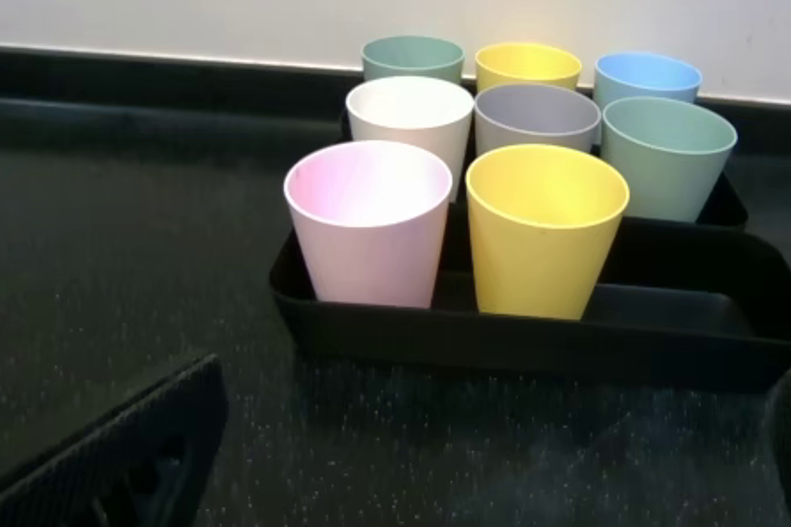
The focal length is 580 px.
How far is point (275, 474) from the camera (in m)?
0.239
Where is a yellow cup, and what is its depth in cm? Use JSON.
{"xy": [548, 196], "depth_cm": 29.8}
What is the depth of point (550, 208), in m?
0.300
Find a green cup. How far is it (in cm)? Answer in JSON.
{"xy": [687, 155], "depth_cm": 31.3}
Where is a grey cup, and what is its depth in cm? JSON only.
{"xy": [529, 112], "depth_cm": 37.1}
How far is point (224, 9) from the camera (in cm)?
47.7
